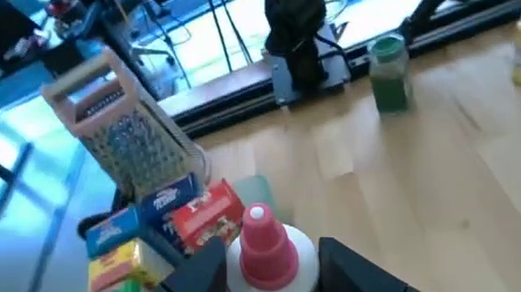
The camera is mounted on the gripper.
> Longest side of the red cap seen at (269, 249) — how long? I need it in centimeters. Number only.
2.2
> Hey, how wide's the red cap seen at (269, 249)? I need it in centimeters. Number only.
1.4
